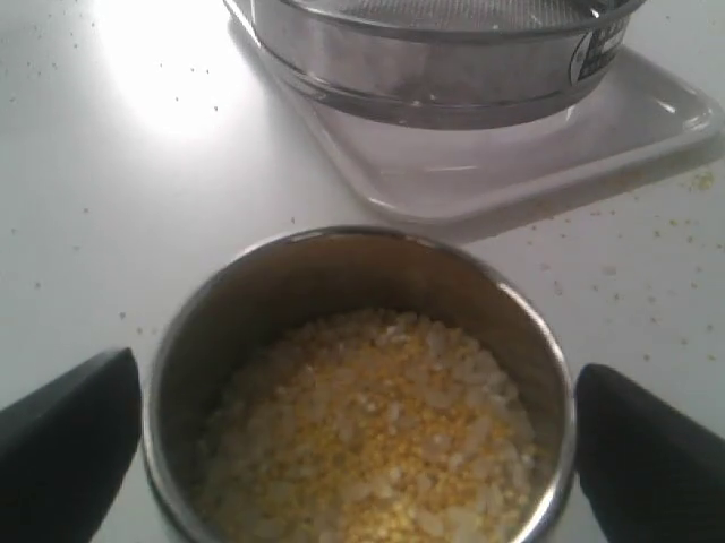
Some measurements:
Which is farther out, the point at (479,91) or the point at (595,128)? Return JSON. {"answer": "point at (595,128)"}
How much distance separates the camera from the point at (452,101), in centimetres? Return JSON. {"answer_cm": 24.6}
Given 12 cm, is the point at (262,148) nearer the camera than that? Return JSON. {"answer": false}
Please report the distance between the lens and the point at (340,369). (in centimetres) Return JSON. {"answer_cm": 11.5}
Where along the depth axis is the point at (22,260), counting from the camera, in centimetres? Return JSON. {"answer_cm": 21.3}
Camera distance of the point at (509,410), in centimetres? Return JSON. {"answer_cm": 10.6}
